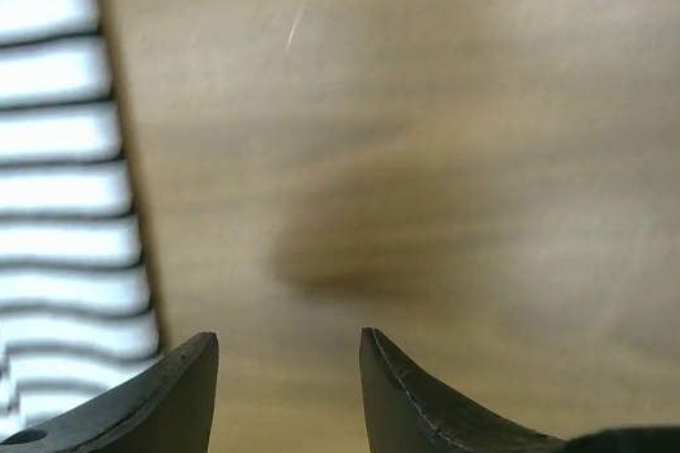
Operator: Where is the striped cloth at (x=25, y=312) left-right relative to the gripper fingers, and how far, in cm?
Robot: left: 11 cm
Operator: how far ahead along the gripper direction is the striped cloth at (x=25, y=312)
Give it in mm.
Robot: roughly 37 mm
